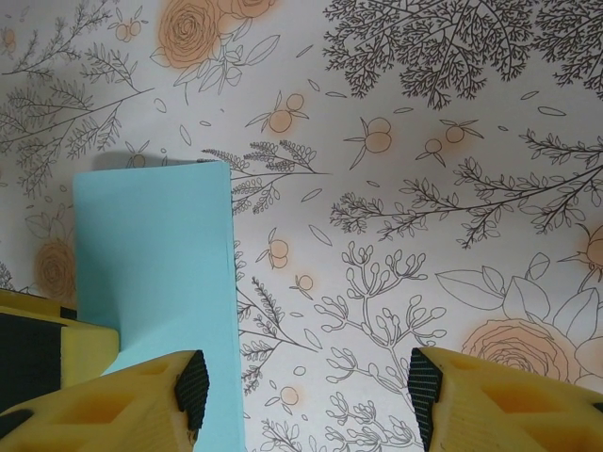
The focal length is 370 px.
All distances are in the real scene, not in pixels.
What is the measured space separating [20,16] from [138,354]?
23.8 cm

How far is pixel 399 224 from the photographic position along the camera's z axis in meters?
0.154

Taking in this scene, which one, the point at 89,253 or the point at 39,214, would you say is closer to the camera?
the point at 89,253

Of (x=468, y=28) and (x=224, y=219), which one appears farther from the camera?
(x=224, y=219)

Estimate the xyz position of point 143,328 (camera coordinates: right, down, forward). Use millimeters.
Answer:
(-87, 55, 198)

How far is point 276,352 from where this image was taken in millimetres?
176

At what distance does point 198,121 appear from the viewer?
191mm

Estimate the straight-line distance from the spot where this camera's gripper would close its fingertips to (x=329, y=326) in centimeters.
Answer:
7.4

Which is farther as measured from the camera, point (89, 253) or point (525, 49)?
point (89, 253)

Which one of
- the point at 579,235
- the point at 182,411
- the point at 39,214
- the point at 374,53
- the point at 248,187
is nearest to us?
the point at 182,411

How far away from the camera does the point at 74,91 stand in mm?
226

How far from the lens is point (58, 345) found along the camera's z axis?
151mm

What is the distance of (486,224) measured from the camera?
14.1cm

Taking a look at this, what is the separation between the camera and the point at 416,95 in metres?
0.150

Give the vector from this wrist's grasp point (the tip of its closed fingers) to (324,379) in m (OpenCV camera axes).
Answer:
(0.008, 0.034, 0.073)

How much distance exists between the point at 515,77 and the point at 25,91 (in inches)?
11.38

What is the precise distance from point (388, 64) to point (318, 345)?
12.6 cm

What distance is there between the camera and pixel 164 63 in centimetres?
20.0

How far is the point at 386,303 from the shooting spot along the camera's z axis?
0.511 feet

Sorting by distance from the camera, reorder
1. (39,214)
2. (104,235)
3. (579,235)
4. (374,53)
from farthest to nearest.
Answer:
(39,214), (104,235), (374,53), (579,235)

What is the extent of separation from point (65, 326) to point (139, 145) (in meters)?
0.102

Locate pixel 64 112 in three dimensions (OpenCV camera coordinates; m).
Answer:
(-0.152, -0.072, 0.230)

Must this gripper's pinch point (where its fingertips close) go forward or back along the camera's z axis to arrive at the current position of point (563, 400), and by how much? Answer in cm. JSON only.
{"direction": "back", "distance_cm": 3.0}

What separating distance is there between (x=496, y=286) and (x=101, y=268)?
0.203m

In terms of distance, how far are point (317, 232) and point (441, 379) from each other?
0.323 feet

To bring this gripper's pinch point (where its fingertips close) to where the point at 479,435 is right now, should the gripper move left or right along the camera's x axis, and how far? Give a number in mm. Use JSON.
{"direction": "right", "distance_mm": 28}

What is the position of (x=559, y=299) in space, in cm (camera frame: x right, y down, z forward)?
(9.3, 2.7, 13.2)
